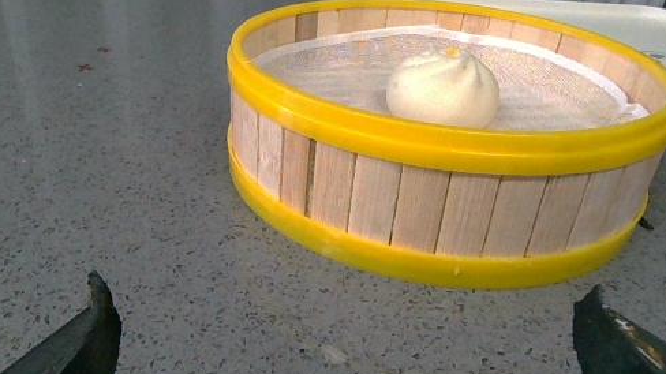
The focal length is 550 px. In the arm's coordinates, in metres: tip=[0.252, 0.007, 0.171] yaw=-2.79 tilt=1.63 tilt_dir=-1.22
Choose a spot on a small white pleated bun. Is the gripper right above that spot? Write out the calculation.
Small white pleated bun: pixel (442, 90)
Where the gripper would land: below the image
Error right in the image: about 0.063 m
Error up in the image: about 0.176 m
Image right, in the arm's axes = (cos(yaw), sin(yaw)) = (cos(-2.79), sin(-2.79)) = (-0.939, -0.344)
Image up, in the arm's axes = (-sin(yaw), cos(yaw)) = (0.344, -0.939)
Move = error right * image right + error up * image up = 0.063 * (-0.939, -0.344) + 0.176 * (0.344, -0.939) = (0.001, -0.187) m
Goal = tip + move = (0.252, 0.007) + (0.001, -0.187) = (0.253, -0.180) m
Length of the move = sqrt(0.001^2 + (-0.187)^2) = 0.187 m
Lined up (within 0.02 m)? 0.187 >= 0.02, so no
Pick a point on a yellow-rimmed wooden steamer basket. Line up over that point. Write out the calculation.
Yellow-rimmed wooden steamer basket: pixel (442, 202)
Where the gripper would land: below the image
Error right in the image: about 0.046 m
Error up in the image: about 0.097 m
Image right, in the arm's axes = (cos(yaw), sin(yaw)) = (cos(-2.79), sin(-2.79)) = (-0.939, -0.344)
Image up, in the arm's axes = (-sin(yaw), cos(yaw)) = (0.344, -0.939)
Move = error right * image right + error up * image up = 0.046 * (-0.939, -0.344) + 0.097 * (0.344, -0.939) = (-0.010, -0.107) m
Goal = tip + move = (0.252, 0.007) + (-0.010, -0.107) = (0.242, -0.100) m
Length of the move = sqrt((-0.010)^2 + (-0.107)^2) = 0.107 m
Lined up to begin with (within 0.02 m)? 0.107 >= 0.02, so no
